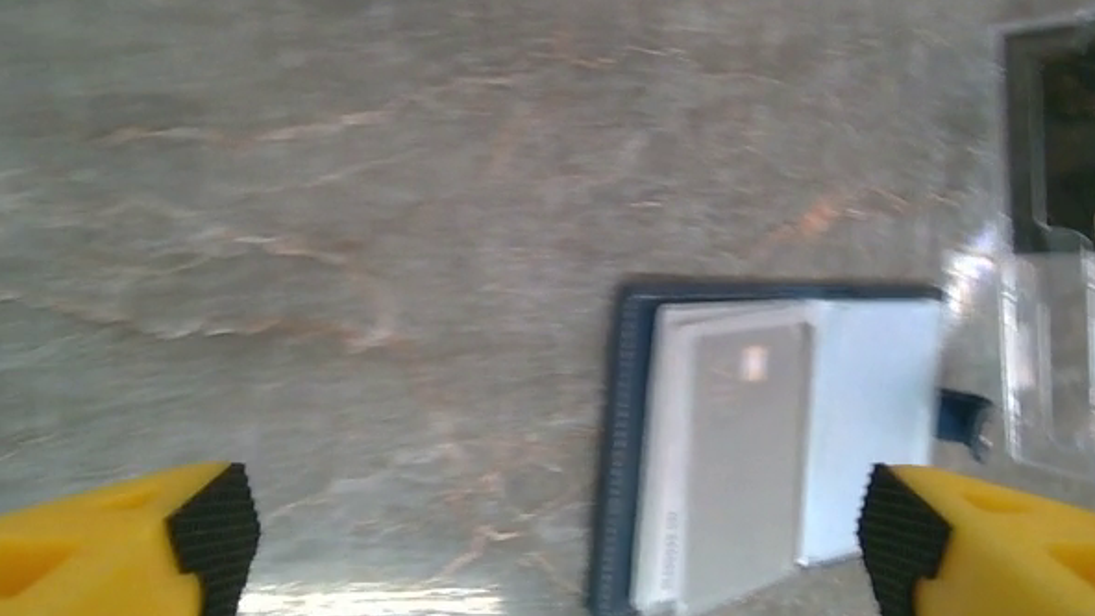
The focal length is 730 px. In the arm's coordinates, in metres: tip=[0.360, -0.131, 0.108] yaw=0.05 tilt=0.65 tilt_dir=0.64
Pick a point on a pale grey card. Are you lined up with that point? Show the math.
Pale grey card: at (742, 459)
Spot straight below the gripper: (347, 338)
Gap right in the image: about 0.120 m
Gap up in the image: about -0.056 m
Image right, in the arm's axes = (cos(yaw), sin(yaw)) = (cos(0.05), sin(0.05)) = (0.999, 0.050)
Image up, in the arm's axes = (-sin(yaw), cos(yaw)) = (-0.050, 0.999)
Move = gap right * image right + gap up * image up = 0.120 * (0.999, 0.050) + (-0.056) * (-0.050, 0.999) = (0.123, -0.050) m
Target = tip + move = (0.360, -0.131) + (0.123, -0.050) = (0.483, -0.181) m
Length of the move = sqrt(0.123^2 + (-0.050)^2) = 0.133 m
Lined up (within 0.02 m)? 0.133 >= 0.02, so no
